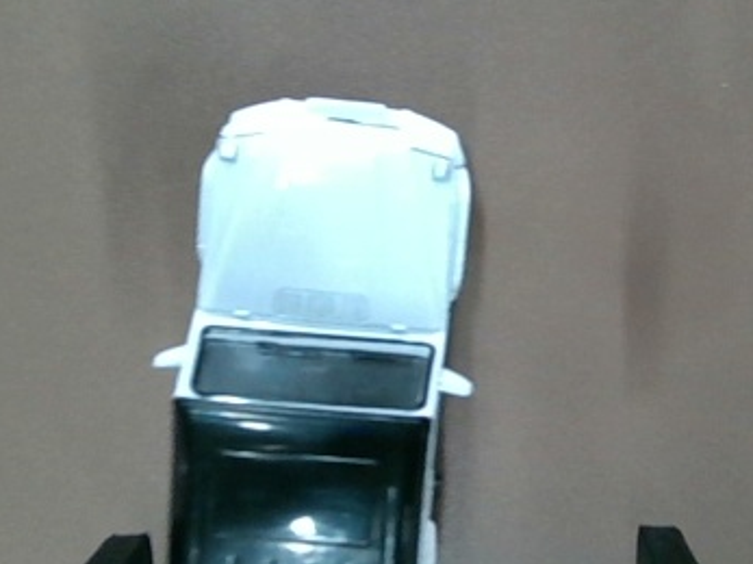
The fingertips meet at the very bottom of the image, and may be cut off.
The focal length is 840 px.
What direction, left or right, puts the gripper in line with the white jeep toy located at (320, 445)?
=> left
